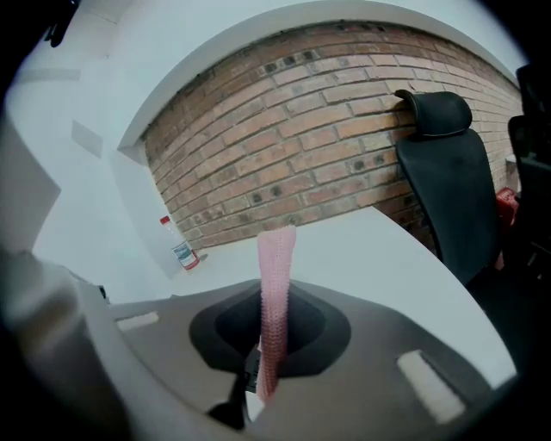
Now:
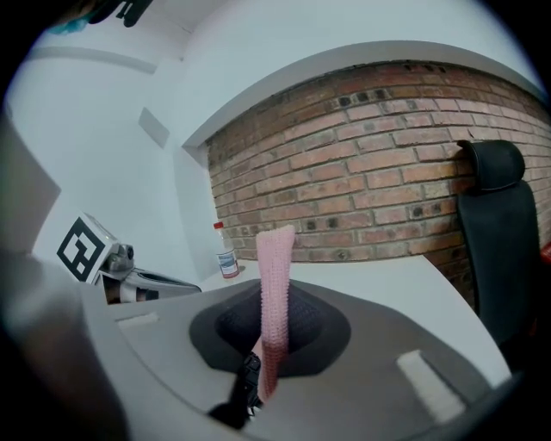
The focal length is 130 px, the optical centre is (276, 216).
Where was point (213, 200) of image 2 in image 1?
[160, 196]
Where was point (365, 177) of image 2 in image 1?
[299, 140]
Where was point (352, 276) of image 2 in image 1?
[303, 237]
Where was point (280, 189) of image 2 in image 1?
[219, 168]
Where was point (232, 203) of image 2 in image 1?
[179, 194]
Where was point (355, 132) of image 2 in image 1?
[284, 96]
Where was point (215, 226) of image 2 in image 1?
[162, 221]
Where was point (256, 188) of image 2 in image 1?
[196, 172]
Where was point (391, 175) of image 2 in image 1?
[325, 133]
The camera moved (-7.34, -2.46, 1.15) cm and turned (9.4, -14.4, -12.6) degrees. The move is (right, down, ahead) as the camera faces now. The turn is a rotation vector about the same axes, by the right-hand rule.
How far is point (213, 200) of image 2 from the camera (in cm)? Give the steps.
Same point in image 1: (160, 196)
Lens distortion: too large to triangulate
Estimated depth ≈ 70.6 cm
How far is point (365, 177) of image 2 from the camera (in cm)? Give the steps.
Same point in image 1: (299, 140)
Lens distortion: too large to triangulate
Estimated depth ≈ 36.2 cm
